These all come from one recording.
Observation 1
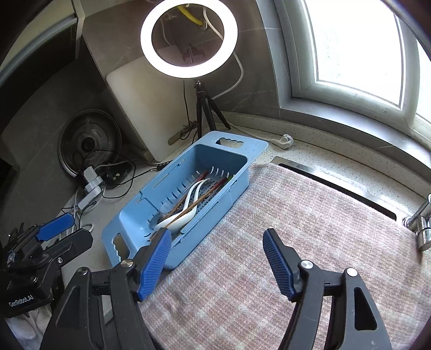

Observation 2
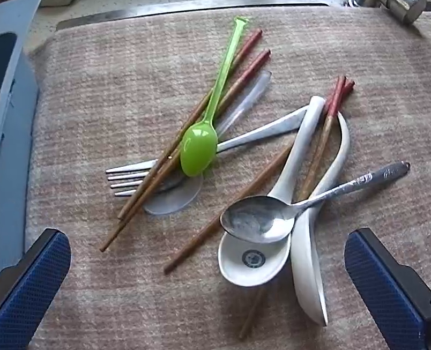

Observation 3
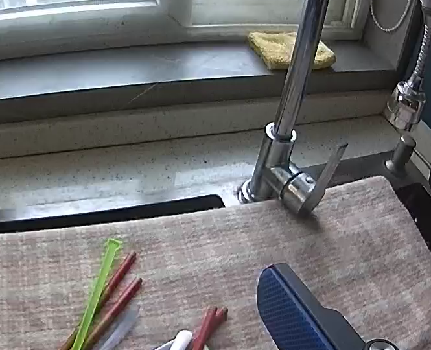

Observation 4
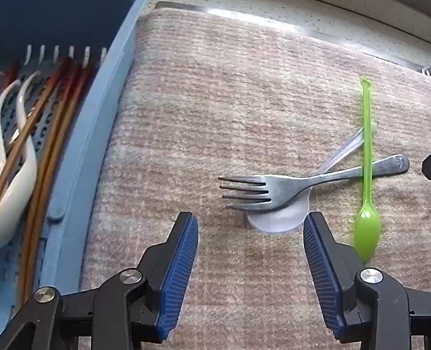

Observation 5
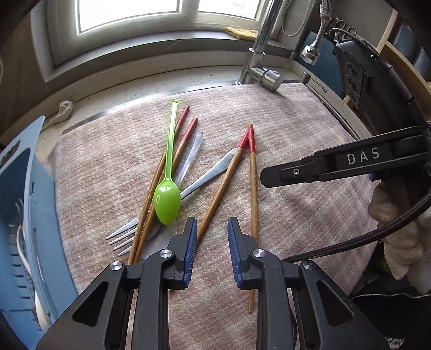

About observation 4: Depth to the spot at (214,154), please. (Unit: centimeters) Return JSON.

{"estimate_cm": 20.4}

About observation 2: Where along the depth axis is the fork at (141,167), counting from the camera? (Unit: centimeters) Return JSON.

{"estimate_cm": 23.0}

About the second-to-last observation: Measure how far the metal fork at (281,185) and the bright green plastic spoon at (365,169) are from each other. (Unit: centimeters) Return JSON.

{"estimate_cm": 7.4}

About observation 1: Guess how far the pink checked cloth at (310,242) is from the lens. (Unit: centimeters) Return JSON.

{"estimate_cm": 22.1}

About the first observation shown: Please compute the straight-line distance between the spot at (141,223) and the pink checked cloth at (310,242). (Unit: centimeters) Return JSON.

{"estimate_cm": 35.3}

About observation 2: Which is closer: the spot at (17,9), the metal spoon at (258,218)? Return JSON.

{"estimate": "metal spoon at (258,218)"}

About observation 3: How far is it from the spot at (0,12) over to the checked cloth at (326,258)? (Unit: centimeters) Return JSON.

{"estimate_cm": 53.5}

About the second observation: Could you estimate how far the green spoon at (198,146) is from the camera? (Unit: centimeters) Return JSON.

{"estimate_cm": 22.4}

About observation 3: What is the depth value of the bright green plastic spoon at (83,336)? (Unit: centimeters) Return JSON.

{"estimate_cm": 29.0}

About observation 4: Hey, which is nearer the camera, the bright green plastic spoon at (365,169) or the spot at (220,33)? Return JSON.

{"estimate": "bright green plastic spoon at (365,169)"}

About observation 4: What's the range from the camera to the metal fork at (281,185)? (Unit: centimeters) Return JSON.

{"estimate_cm": 19.8}

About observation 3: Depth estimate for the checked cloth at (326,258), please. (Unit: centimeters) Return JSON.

{"estimate_cm": 40.0}

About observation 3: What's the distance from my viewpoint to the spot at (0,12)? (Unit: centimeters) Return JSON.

{"estimate_cm": 48.0}

